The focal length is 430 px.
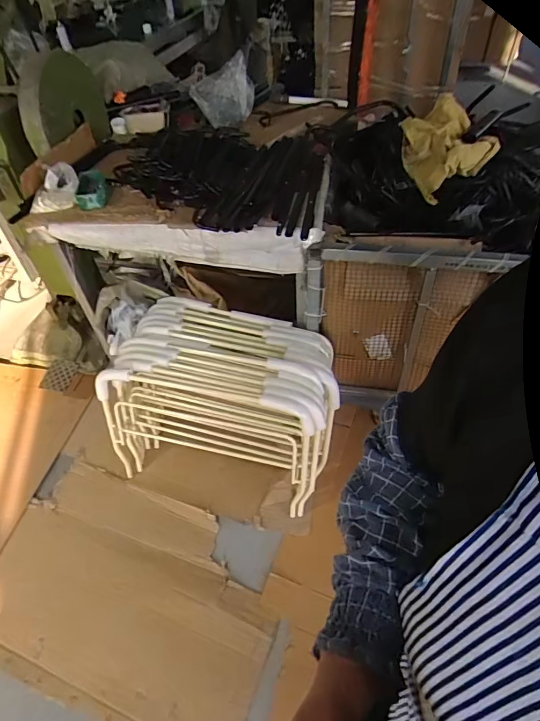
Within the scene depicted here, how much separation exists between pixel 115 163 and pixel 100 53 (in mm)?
1029

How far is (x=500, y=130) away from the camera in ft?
4.43

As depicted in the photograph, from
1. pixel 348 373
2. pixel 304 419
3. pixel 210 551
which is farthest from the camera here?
pixel 348 373

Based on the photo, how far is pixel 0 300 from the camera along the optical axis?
89.51 inches

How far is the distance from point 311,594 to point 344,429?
2.045 feet

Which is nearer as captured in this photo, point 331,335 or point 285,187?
point 285,187

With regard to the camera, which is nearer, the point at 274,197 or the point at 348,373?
the point at 274,197

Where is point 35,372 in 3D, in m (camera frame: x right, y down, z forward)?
(-1.114, 0.055, 2.039)

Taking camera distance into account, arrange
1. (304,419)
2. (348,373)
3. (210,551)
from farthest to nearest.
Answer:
1. (348,373)
2. (210,551)
3. (304,419)

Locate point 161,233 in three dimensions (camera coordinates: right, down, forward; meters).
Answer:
(-0.327, -0.384, 1.298)

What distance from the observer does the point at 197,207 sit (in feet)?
4.32

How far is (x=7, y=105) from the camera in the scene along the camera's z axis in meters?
1.43

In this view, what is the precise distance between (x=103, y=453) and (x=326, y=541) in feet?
2.93

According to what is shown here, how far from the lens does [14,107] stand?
1.44 m

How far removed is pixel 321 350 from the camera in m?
1.42

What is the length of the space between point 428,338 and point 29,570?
4.955ft

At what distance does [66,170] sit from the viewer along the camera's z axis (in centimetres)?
136.0

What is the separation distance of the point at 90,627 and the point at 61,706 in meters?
0.18

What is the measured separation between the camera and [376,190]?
1.47m

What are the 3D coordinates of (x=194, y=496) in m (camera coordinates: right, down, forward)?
(-0.268, 0.481, 1.522)

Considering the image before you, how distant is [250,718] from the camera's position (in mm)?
1109

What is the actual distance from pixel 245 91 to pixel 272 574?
1806 millimetres

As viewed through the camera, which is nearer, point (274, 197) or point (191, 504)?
point (274, 197)
